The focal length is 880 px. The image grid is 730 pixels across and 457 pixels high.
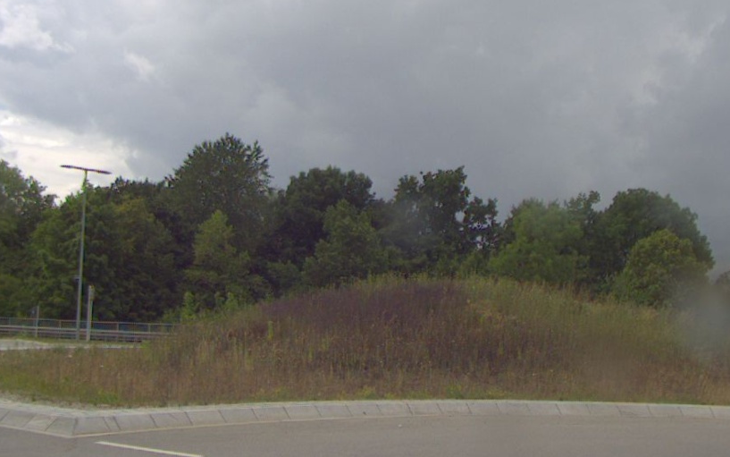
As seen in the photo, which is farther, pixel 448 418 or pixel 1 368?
pixel 1 368

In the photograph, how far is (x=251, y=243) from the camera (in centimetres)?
6978

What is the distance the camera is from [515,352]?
20.0m

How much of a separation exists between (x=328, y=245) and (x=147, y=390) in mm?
42610

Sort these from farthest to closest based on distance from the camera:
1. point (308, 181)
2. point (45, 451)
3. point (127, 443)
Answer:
point (308, 181) > point (127, 443) > point (45, 451)

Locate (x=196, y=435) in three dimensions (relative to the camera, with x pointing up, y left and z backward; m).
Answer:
(-2.18, 1.85, -9.42)

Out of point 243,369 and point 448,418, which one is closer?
point 448,418

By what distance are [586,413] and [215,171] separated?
5773 cm

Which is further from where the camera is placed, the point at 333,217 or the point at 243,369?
the point at 333,217

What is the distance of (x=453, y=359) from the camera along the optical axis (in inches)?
772

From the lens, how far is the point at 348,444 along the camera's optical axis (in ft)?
30.3

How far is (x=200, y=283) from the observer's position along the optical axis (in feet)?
201

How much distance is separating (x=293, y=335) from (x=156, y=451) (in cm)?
1102

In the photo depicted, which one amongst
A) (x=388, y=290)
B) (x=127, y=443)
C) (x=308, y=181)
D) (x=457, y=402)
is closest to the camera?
(x=127, y=443)

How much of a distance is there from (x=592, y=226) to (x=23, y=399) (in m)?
62.9

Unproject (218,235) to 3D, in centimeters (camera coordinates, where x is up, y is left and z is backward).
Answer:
(-52, 1055, -6259)

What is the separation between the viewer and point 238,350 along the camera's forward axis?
1894 cm

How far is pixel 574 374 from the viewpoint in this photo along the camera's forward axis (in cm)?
1647

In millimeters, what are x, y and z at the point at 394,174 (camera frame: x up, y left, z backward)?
(4154, -2336, -72940)

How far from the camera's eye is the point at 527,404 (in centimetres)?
1376

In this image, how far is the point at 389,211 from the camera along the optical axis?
71.9 metres

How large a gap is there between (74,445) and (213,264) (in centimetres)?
5445

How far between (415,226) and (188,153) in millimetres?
21442
